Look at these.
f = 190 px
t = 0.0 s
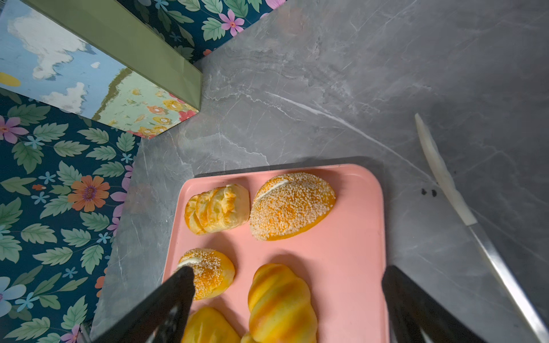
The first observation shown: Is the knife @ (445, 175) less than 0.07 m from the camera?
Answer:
no
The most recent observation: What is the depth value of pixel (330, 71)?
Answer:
0.269 m
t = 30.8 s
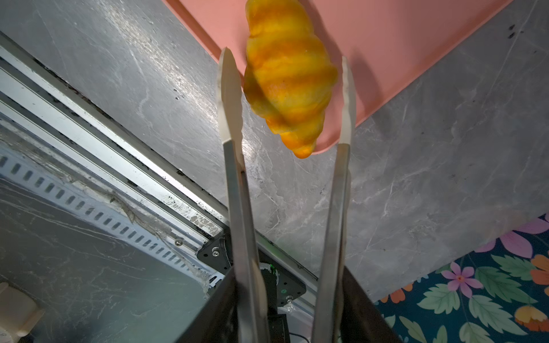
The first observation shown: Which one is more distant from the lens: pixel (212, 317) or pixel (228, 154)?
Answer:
pixel (228, 154)
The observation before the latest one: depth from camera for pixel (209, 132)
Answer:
0.414 m
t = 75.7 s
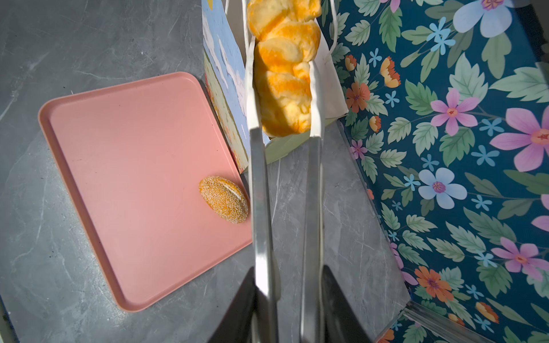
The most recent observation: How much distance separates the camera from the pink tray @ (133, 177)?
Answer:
0.369 m
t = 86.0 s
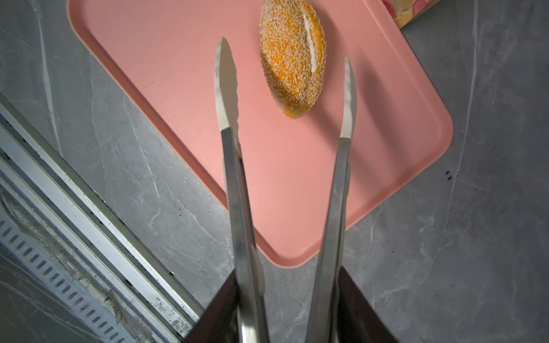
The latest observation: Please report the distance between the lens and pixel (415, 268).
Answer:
0.267 m
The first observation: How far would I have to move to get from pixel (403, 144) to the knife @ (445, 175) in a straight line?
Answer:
0.044 m
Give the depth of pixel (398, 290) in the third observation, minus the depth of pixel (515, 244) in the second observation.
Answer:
0.164 m
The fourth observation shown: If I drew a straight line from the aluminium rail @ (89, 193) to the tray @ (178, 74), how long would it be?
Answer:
0.189 m
